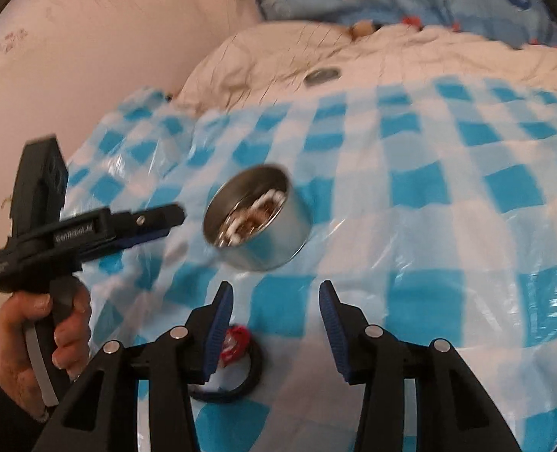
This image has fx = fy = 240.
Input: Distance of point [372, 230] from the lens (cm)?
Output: 17.7 centimetres
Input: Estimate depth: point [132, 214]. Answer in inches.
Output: 5.7 inches
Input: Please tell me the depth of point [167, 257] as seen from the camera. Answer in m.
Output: 0.280 metres
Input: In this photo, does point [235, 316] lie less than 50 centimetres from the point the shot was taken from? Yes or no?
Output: Yes
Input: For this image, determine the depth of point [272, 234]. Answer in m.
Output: 0.190 metres
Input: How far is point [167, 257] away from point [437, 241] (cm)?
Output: 29.5 centimetres
